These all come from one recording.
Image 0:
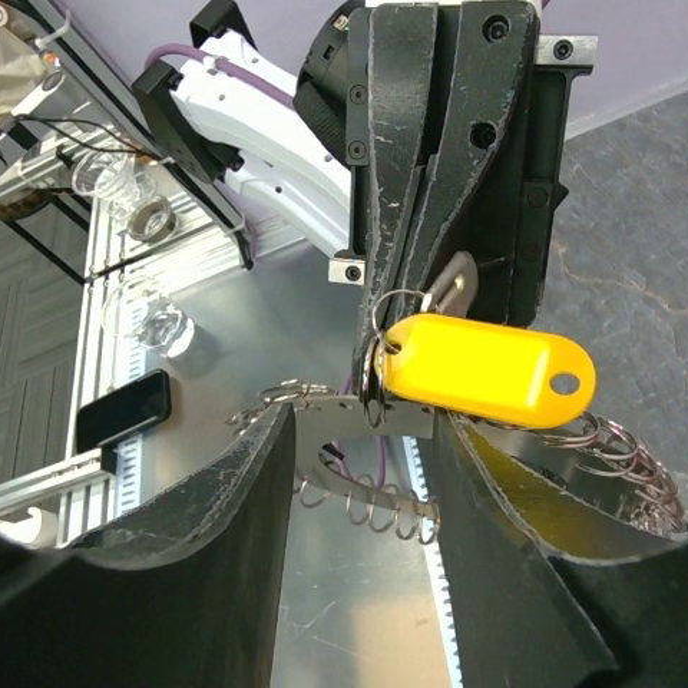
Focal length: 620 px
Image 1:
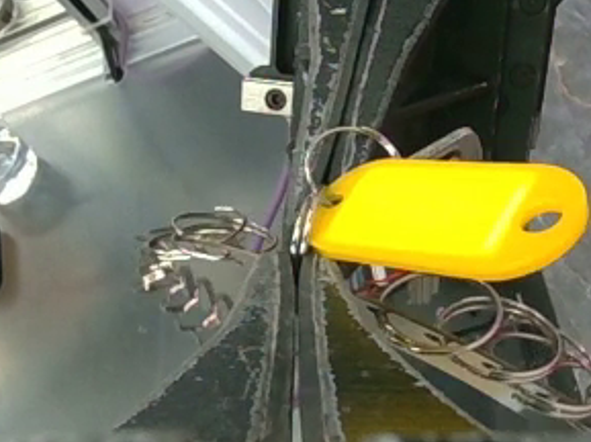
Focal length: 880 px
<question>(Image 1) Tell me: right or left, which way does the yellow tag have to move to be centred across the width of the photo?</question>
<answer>left</answer>
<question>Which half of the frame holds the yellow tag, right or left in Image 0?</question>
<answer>right</answer>
